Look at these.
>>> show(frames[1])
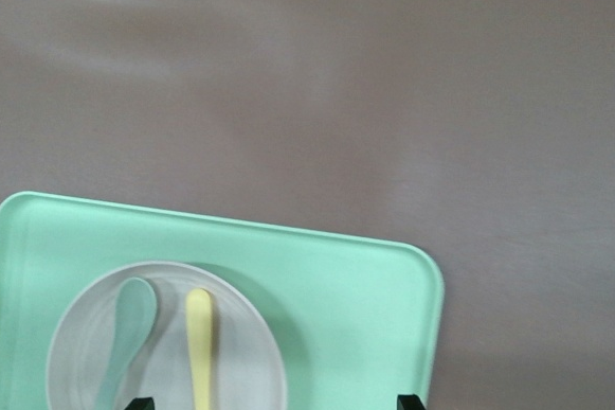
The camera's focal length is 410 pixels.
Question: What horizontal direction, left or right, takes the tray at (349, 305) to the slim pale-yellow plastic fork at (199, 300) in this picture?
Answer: left

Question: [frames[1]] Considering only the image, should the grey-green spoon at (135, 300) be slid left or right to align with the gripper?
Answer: right

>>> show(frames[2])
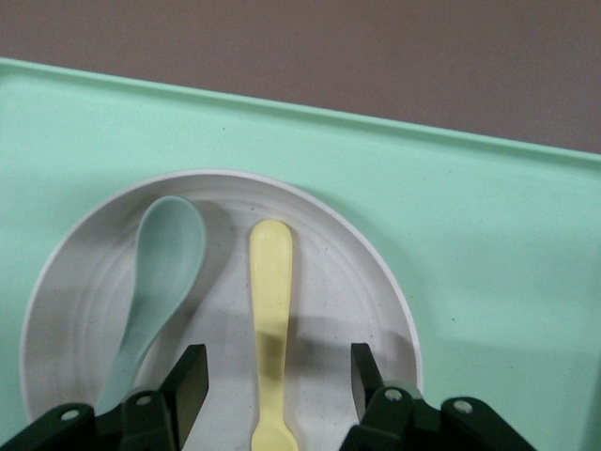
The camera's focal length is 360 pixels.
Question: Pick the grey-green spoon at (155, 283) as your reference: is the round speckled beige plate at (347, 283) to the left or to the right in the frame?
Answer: right

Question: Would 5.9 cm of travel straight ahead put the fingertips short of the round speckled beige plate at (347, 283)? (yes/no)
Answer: no

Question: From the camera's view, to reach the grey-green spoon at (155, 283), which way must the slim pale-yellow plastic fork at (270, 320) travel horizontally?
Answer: left

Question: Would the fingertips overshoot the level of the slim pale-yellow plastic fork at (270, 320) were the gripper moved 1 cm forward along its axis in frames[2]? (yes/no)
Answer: no

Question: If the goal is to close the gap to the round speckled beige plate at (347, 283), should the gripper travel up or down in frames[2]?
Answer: up

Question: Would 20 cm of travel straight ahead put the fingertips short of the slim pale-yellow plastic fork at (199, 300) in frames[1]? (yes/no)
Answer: no

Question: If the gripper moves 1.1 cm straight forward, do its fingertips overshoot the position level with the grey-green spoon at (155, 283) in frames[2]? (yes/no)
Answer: no

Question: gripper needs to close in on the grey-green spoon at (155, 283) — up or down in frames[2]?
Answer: up

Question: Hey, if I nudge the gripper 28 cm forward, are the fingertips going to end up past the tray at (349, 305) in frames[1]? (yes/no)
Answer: yes

